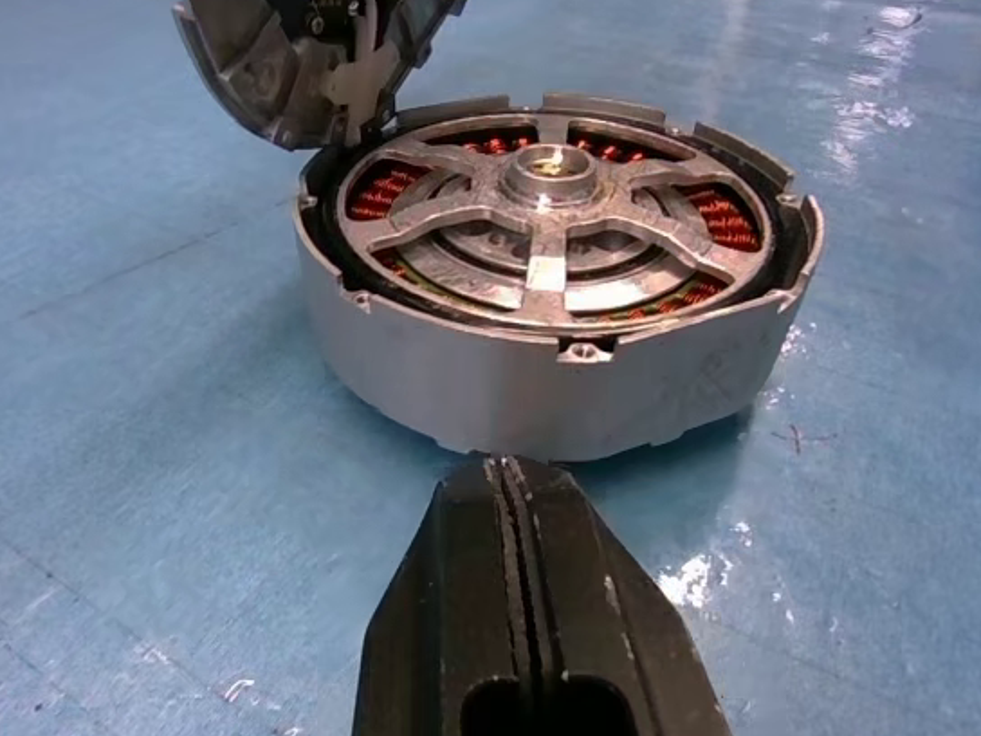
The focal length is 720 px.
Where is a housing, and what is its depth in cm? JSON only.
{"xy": [558, 372], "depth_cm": 10.1}
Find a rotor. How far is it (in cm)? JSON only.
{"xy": [550, 219], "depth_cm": 12.5}
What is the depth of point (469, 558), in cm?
7.2
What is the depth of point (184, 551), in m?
0.113
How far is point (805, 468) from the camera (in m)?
0.125
